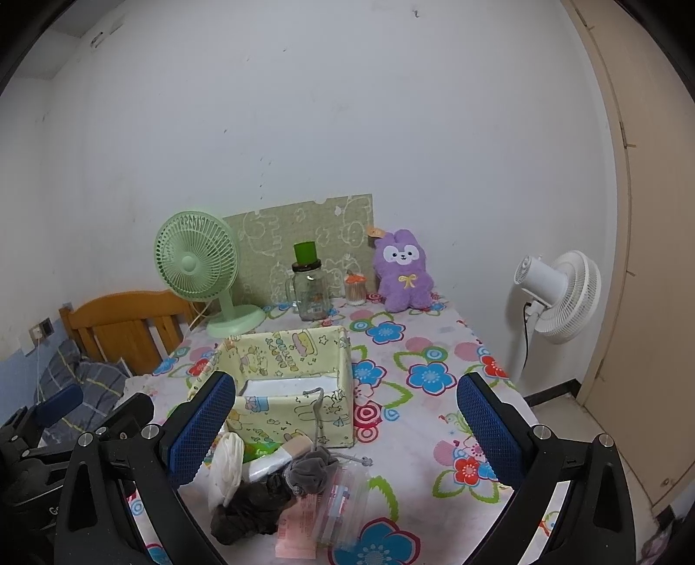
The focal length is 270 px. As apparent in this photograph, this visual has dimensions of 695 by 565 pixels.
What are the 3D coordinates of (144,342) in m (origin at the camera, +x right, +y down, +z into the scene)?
(-0.776, 0.173, 0.812)

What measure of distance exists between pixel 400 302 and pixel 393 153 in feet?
1.324

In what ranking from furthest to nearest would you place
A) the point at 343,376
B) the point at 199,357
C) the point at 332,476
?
the point at 199,357 → the point at 343,376 → the point at 332,476

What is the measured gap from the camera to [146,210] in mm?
666

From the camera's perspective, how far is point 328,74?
55.0 cm

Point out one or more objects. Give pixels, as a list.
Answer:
- beige door (642, 260)

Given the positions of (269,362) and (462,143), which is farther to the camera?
(462,143)

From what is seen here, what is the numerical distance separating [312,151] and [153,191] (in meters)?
0.530

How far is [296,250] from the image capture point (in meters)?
0.612

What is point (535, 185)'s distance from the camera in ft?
2.165

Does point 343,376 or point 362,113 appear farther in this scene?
point 362,113

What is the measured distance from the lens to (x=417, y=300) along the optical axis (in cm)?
62.8

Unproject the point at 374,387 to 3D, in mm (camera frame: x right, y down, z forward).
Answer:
(44, 140, 400)

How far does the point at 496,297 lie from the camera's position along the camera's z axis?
79.7cm

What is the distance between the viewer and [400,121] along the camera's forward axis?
0.607 m

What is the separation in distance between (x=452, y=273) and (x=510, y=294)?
25.0 centimetres

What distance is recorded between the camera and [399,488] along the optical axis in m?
0.233

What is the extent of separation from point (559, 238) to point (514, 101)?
0.506 m
